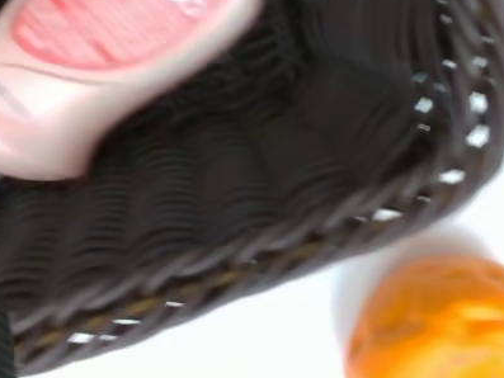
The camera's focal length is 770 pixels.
### Going by the picture from the wrist, should the gripper shift up or shift down to point at the pink plastic bottle at pixel (83, 36)?
(A) down (B) up
(B) up

### Along the gripper's pointing direction, how far is the fingertip plane from the pink plastic bottle at pixel (83, 36)?
(A) 19 centimeters (B) 28 centimeters (C) 14 centimeters (D) 10 centimeters
(D) 10 centimeters

### do i go right to grab the pink plastic bottle at pixel (83, 36)?
(A) Yes (B) No
(B) No

